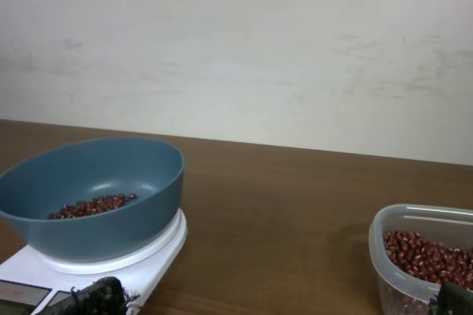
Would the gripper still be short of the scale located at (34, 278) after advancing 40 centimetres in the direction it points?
no
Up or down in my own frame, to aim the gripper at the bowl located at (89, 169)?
In gripper coordinates, the vertical direction toward the bowl located at (89, 169) is down.
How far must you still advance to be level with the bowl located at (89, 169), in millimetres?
276 millimetres along the approach axis.
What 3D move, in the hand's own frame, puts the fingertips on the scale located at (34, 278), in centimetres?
Go 23.2 centimetres to the left, 13.8 centimetres down and 15.8 centimetres forward.
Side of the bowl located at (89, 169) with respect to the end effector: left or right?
That's left.
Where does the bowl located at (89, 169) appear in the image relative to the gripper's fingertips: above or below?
In the image, the bowl located at (89, 169) is above the gripper's fingertips.
